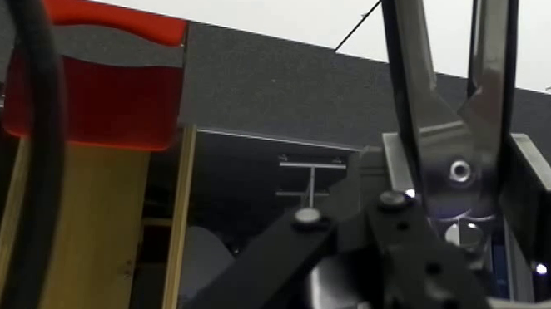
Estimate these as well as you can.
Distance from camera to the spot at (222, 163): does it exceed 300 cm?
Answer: yep
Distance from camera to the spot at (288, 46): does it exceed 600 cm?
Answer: nope
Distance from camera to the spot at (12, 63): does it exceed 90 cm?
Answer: yep
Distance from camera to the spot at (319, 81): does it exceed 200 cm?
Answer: yep
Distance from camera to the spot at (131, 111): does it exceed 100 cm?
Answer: yep
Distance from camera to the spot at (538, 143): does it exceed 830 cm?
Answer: nope
